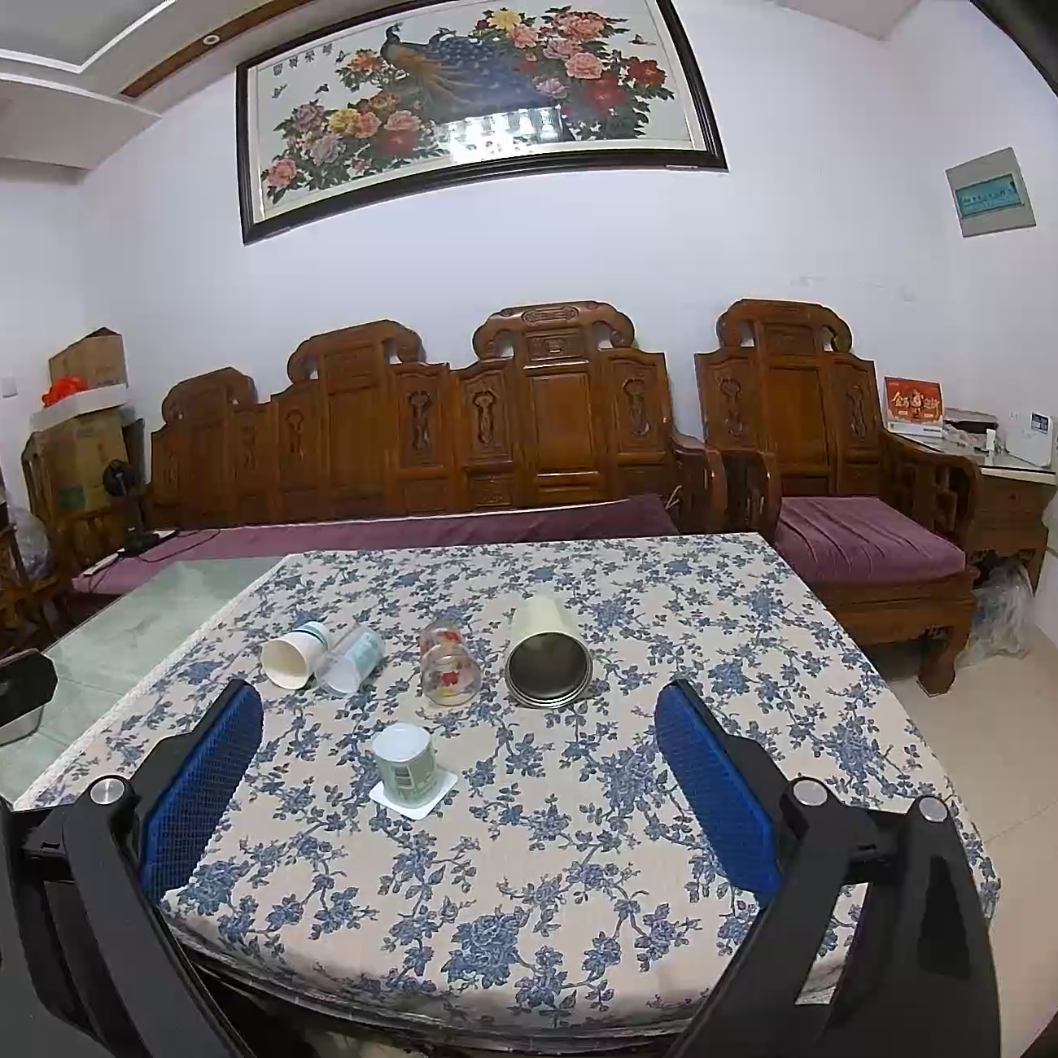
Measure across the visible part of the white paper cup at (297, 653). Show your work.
Physical size ≈ 6.0 cm
Edge pixels: (287, 633), (309, 678)
Size in the image = √((309 - 287)² + (678 - 633)²) = 50 px
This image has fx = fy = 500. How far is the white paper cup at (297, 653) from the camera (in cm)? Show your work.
Depth = focal length · physical size / size in the image = 500 · 6.0 / 50 = 60.0 cm
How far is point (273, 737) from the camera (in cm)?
50.0
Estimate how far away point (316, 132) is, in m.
1.37
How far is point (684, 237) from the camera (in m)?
1.28
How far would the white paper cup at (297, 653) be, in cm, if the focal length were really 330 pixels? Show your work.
Depth = focal length · physical size / size in the image = 330 · 6.0 / 50 = 39.6 cm
